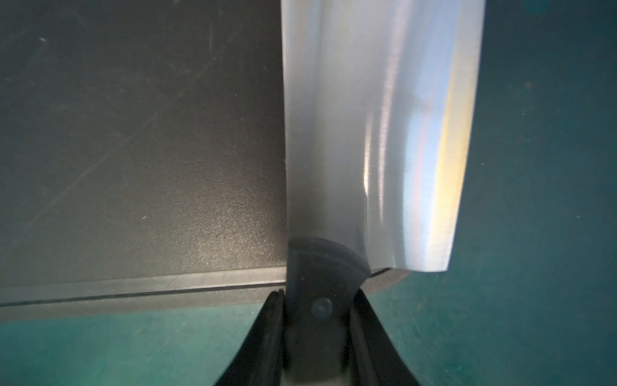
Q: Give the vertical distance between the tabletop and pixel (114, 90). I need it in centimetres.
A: Its height is 0.0 cm.
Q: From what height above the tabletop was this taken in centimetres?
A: The camera is at 10.4 cm.
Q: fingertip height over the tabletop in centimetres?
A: I'd estimate 2.6 cm.
